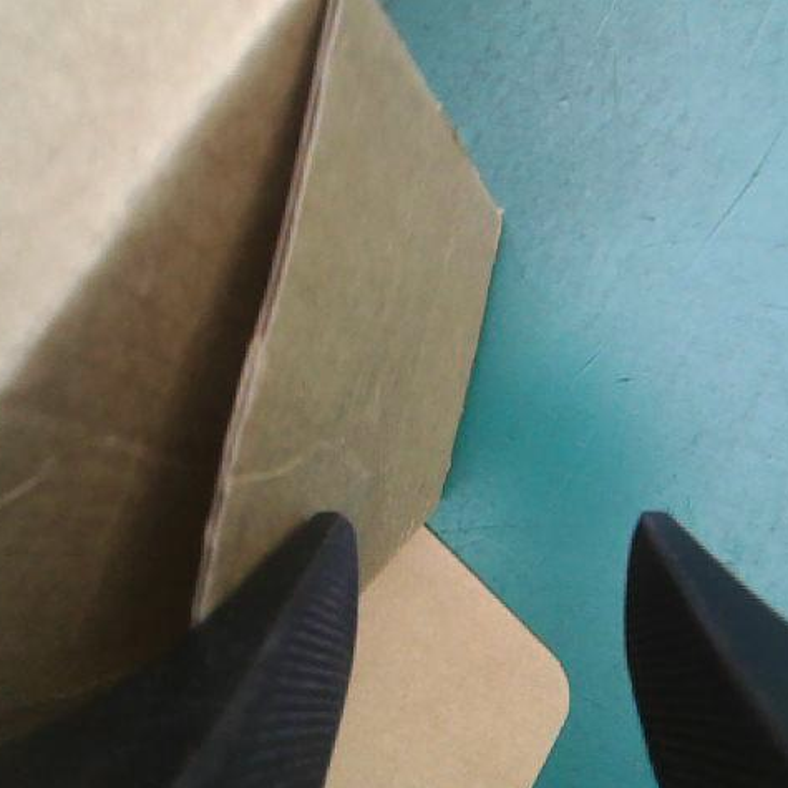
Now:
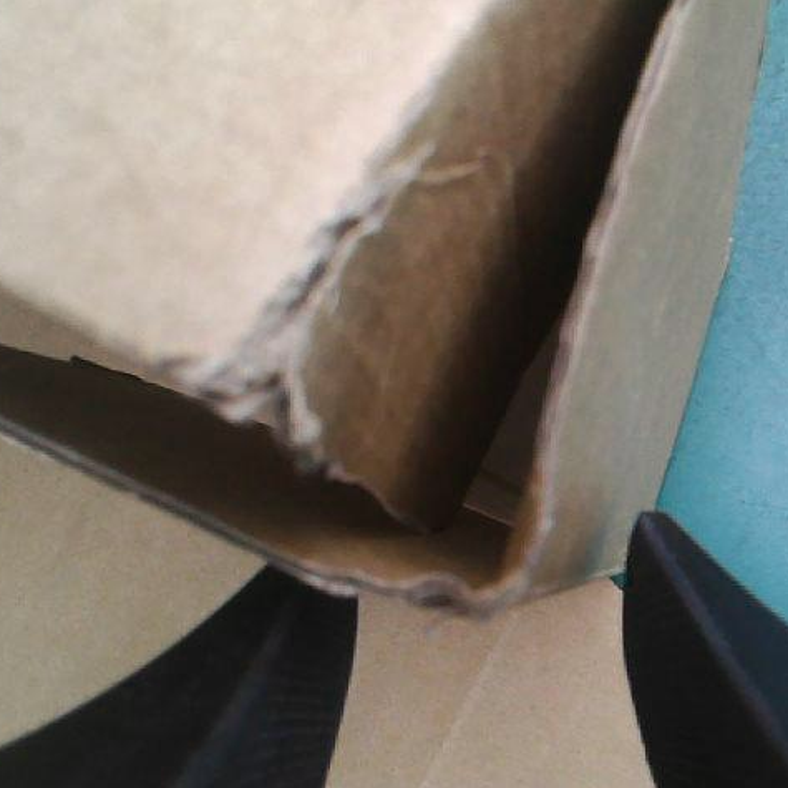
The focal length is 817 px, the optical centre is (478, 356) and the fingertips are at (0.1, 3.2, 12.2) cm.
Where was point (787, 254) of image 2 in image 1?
[539, 183]
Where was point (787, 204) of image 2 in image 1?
[537, 137]
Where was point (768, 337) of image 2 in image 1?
[527, 259]
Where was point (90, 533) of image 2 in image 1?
out of view
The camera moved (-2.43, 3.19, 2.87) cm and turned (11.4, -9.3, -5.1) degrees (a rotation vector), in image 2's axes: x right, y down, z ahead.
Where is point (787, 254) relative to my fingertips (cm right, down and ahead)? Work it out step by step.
In image 1: (539, 183)
Lens distortion: small
Corrected for the turn = (539, 183) rotated by (-11.4, 9.3, 5.1) degrees = (681, 358)
Disparity in x = 681 - 787 = -106 px
Pixels from centre = 681 - 478 = 203 px
Depth = (focal length * move right - pixels from centre * move ahead) / disparity = (817 * (-2.43) - 203 * 2.87) / (-106) = (-1985.31 - 582.61) / (-106) = -2567.92 / (-106) = 24.2 cm
Right of the camera = (x - centre x) * depth / focal length = (787 - 478) * 24.2 / 817 = 9.2 cm
Down from the camera = (y - centre y) * depth / focal length = (254 - 356) * 24.2 / 817 = -3.0 cm
Offset = (right, down, depth) - fingertips = (9.2, -3.0, 24.2) - (0.1, 3.2, 12.2) = (9.1, -6.2, 12.0) cm
Is that point where the fingertips would close? no
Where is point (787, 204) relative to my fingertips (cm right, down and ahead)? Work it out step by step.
In image 1: (537, 137)
Lens distortion: small
Corrected for the turn = (537, 137) rotated by (-11.4, 9.3, 5.1) degrees = (681, 313)
Disparity in y = 313 - 204 = 109 px
Pixels from centre = 313 - 356 = -43 px
Depth = (focal length * move down - pixels from centre * move ahead) / disparity = (817 * 3.19 - (-43) * 2.87) / 109 = (2606.23 - (-123.41)) / 109 = 2729.64 / 109 = 25.0 cm
Right of the camera = (x - centre x) * depth / focal length = (787 - 478) * 25.0 / 817 = 9.5 cm
Down from the camera = (y - centre y) * depth / focal length = (204 - 356) * 25.0 / 817 = -4.7 cm
Offset = (right, down, depth) - fingertips = (9.5, -4.7, 25.0) - (0.1, 3.2, 12.2) = (9.4, -7.9, 12.8) cm
Is that point where the fingertips would close? no
